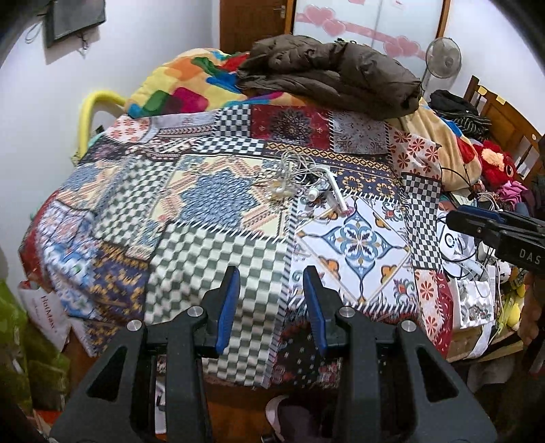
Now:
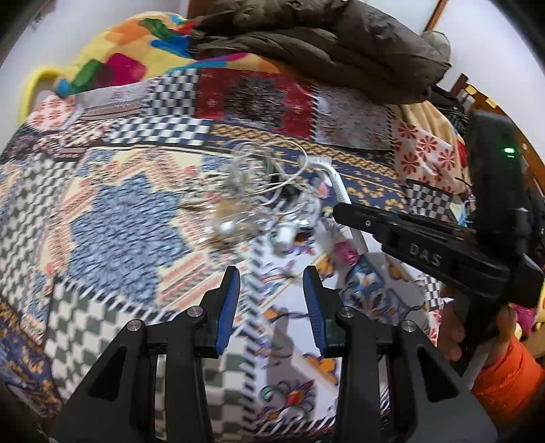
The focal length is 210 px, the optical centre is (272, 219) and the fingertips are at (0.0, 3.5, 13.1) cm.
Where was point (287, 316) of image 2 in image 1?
[309, 235]
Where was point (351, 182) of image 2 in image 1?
[352, 173]
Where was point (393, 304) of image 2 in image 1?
[378, 240]
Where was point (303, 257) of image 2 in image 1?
[319, 209]
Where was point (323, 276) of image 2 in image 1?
[330, 219]
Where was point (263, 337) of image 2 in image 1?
[296, 244]
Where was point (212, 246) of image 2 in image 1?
[270, 202]
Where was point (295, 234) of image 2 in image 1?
[315, 198]
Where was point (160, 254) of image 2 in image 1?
[242, 206]
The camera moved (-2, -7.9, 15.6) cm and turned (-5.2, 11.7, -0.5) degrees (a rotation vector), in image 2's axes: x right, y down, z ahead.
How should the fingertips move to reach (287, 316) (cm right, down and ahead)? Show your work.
Match in image 1: (309, 235)
Lens distortion: small
Corrected for the turn = (309, 235) rotated by (5.2, -11.7, 0.5) degrees = (266, 216)
Parallax in y = 216 - 316 = -100 px
Pixels from centre = 216 - 219 = -3 px
Depth = (focal length · move down - pixels from centre · move ahead) / parallax = (210 · (-7.9) - (-3) · 15.6) / (-100) = (-1659 - (-46.8)) / (-100) = -1612.2 / (-100) = 16.1 cm
Right of the camera ≈ 1.3 cm
Down from the camera ≈ 8.0 cm
From the fingertips = (right, down, depth) - fingertips = (1.3, 8.0, 16.1) - (0.0, 3.5, 13.1) = (1.3, 4.5, 3.0) cm
Between the fingers? no
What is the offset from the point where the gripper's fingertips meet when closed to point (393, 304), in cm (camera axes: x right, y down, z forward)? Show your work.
Match in image 1: (378, 240)
Lens distortion: too large to triangulate
Depth ≈ 17.3 cm
Right of the camera ≈ 12.2 cm
Down from the camera ≈ 8.6 cm
From the fingertips = (right, down, depth) - fingertips = (12.2, 8.6, 17.3) - (0.0, 3.5, 13.1) = (12.2, 5.1, 4.2) cm
Between the fingers? no
